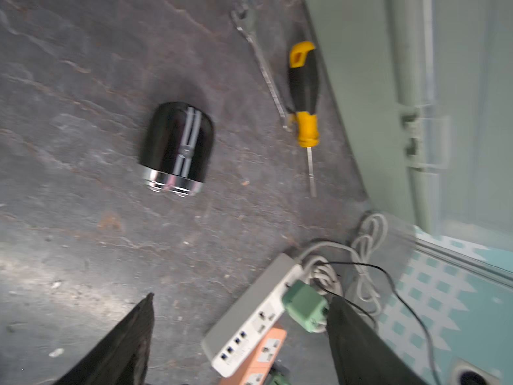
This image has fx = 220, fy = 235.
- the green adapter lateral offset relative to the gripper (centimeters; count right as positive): +8.3
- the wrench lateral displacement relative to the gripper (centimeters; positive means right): +2.0
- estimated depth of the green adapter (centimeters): 27.4
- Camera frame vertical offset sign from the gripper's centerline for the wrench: up
